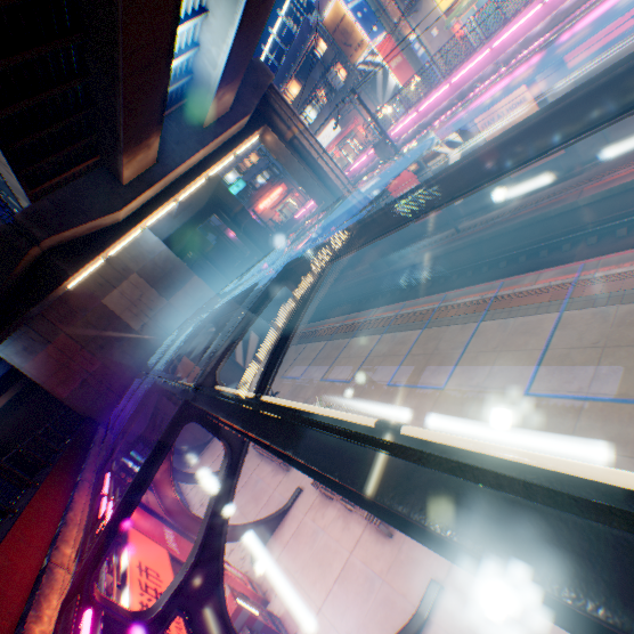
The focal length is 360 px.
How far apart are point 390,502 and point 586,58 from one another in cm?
1919

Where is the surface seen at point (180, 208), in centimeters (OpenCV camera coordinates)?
(-1134, -907, 3086)

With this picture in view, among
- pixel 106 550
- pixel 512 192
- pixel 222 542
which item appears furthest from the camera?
pixel 512 192

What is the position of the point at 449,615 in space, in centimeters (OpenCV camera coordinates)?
(269, 604, 727)

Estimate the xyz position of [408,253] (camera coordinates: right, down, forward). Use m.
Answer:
(6.51, -4.45, 25.64)

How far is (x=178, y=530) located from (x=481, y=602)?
1267 cm

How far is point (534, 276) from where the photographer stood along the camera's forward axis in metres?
13.5

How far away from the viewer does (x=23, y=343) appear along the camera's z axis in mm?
23463

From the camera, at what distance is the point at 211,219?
5279 centimetres

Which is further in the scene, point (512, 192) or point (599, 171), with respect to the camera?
point (512, 192)

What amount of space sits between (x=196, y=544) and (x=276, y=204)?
5601 cm

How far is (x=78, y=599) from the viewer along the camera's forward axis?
4.87 metres

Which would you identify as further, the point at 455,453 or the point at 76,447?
the point at 76,447

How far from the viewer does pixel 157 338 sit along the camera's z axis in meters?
27.0

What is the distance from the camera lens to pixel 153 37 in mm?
10691

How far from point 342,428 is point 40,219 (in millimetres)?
19033

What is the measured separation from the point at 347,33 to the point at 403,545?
38.4 metres

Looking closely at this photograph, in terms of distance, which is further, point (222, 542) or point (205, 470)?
point (205, 470)

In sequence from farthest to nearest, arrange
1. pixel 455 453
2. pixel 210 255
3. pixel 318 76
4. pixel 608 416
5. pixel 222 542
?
pixel 210 255, pixel 318 76, pixel 608 416, pixel 222 542, pixel 455 453

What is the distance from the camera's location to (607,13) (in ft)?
15.3

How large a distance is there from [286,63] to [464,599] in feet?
148

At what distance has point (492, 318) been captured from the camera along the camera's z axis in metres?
13.4

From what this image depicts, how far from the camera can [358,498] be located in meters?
2.14
